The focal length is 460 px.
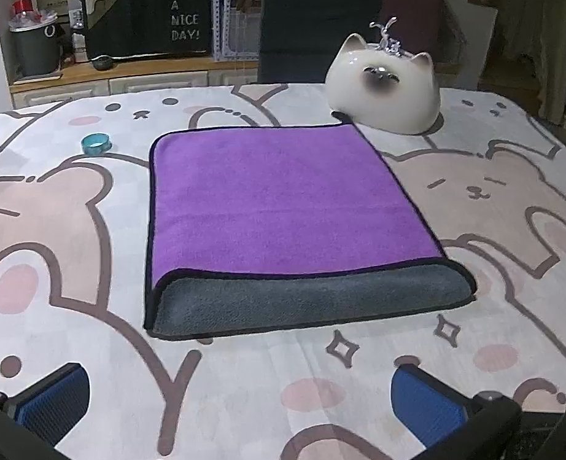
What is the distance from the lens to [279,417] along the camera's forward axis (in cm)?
30.5

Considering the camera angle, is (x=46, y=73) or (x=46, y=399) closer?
(x=46, y=399)

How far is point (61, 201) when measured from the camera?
462 mm

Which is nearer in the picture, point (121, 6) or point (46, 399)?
point (46, 399)

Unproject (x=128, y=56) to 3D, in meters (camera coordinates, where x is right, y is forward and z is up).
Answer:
(-0.729, 2.028, 0.853)

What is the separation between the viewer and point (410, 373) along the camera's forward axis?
13.2 centimetres

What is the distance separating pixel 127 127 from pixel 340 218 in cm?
32.2

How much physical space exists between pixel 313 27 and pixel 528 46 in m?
2.305

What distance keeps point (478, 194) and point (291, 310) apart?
0.325m

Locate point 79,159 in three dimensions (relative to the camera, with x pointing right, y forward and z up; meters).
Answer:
(-0.250, 0.526, 0.090)

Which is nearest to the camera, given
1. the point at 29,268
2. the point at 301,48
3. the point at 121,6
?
the point at 29,268

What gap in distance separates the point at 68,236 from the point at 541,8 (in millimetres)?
3228

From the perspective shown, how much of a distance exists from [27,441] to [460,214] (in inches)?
20.28

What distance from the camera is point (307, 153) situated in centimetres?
56.3

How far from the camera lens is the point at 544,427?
0.086 metres

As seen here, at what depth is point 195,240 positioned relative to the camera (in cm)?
42.5

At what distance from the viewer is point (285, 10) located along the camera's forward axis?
3.936 feet

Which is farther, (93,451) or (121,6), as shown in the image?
(121,6)

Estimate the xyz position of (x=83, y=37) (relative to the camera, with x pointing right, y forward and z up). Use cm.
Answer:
(-94.9, 195.6, 96.5)

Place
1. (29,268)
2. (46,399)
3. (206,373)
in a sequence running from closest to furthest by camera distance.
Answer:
(46,399)
(206,373)
(29,268)

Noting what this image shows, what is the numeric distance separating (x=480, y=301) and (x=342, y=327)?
0.146 metres

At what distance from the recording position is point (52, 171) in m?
0.504

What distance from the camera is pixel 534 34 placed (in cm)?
261.9
